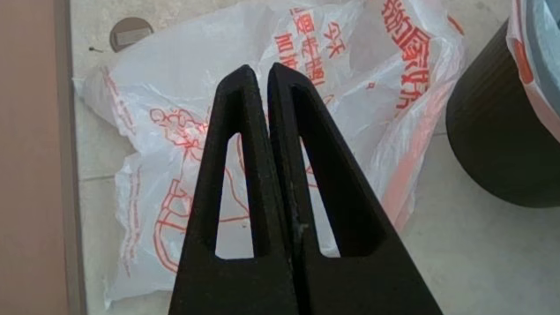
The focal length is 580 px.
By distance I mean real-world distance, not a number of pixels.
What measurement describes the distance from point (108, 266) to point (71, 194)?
0.093 meters

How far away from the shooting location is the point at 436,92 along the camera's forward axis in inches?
22.03

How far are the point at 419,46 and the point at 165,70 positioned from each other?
275mm

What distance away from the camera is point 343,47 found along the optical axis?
0.668m

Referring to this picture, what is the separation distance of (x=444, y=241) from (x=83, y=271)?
16.75 inches

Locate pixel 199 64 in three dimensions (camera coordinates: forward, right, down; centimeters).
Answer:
(66.3, -9.5, -10.9)

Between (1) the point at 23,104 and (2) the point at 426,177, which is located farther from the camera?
(2) the point at 426,177

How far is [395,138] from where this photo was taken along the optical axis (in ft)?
1.873

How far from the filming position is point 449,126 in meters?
0.749

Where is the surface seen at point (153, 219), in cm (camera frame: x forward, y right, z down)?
(59.7, -13.4, 6.4)

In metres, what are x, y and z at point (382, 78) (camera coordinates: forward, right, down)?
(0.562, 0.096, -0.076)

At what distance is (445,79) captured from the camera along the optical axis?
560 mm

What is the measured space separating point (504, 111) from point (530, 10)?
13.4 centimetres

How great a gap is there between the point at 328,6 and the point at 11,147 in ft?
1.299

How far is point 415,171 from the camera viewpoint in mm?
573

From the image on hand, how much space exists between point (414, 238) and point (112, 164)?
0.374 meters

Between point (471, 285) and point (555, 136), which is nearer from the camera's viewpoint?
point (555, 136)

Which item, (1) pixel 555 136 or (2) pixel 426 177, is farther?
(2) pixel 426 177

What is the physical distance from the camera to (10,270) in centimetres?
47.2

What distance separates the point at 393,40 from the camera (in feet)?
1.936

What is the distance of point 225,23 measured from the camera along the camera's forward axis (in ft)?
2.328
